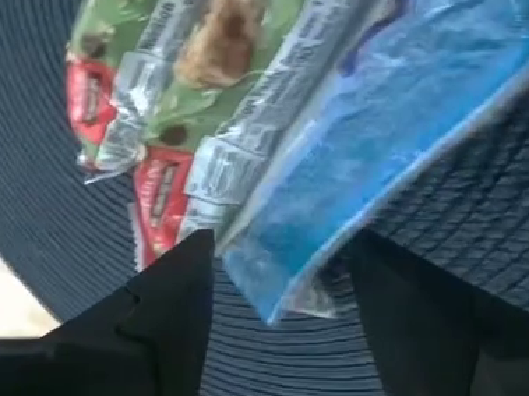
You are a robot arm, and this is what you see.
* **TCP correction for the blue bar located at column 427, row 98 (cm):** 2.6 right, then 3.8 up
